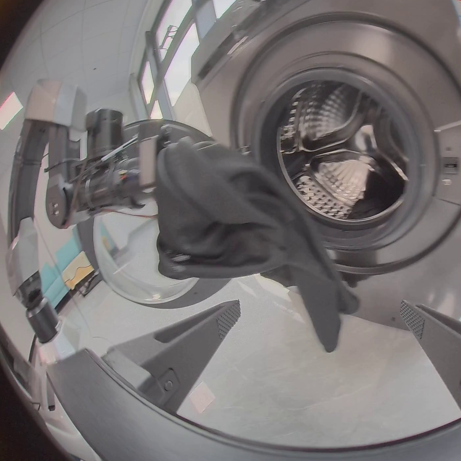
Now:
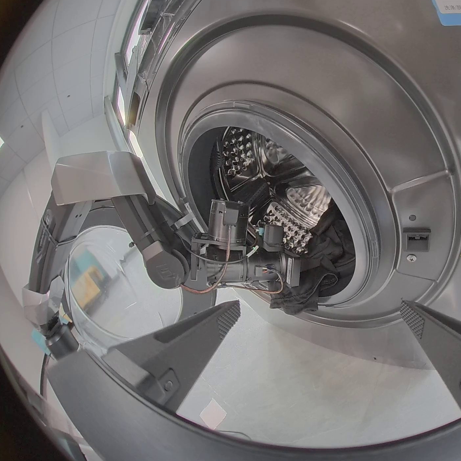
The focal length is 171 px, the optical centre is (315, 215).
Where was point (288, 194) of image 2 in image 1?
[320, 168]
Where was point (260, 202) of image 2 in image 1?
[294, 174]
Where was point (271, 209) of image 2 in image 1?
[302, 181]
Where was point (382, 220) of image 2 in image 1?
[429, 151]
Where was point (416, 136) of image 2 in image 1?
[451, 98]
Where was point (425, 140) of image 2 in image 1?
[456, 101]
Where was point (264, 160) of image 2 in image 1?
[303, 136]
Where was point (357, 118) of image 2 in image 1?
[420, 86]
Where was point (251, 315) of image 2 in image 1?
[268, 283]
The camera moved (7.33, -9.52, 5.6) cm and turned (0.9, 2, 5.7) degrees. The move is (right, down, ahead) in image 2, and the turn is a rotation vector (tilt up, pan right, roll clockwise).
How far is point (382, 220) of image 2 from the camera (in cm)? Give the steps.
Same point in image 1: (429, 151)
Lens distortion: too large to triangulate
Estimated depth ≈ 13.2 cm
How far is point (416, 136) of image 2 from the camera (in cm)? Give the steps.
Same point in image 1: (451, 98)
Lens distortion: too large to triangulate
Estimated depth ≈ 8.5 cm
